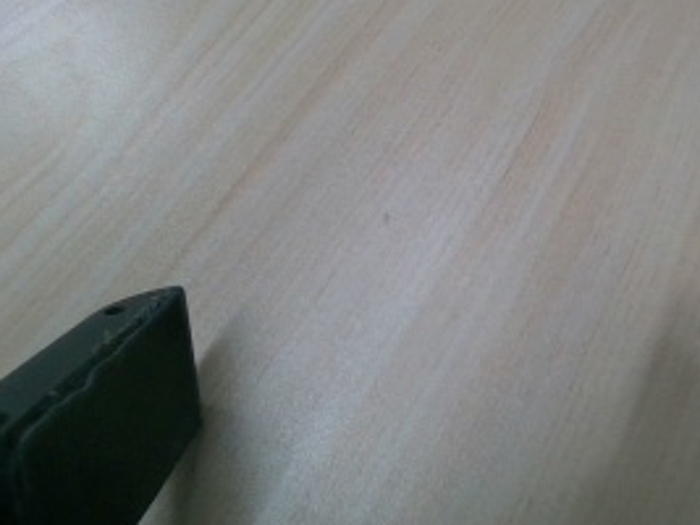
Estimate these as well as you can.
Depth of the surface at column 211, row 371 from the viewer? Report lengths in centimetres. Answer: About 10.4 centimetres
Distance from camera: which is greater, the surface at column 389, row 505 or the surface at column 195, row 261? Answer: The surface at column 195, row 261
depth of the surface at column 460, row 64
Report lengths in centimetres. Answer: About 13.2 centimetres
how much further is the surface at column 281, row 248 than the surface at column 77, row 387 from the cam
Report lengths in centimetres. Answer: About 4.9 centimetres
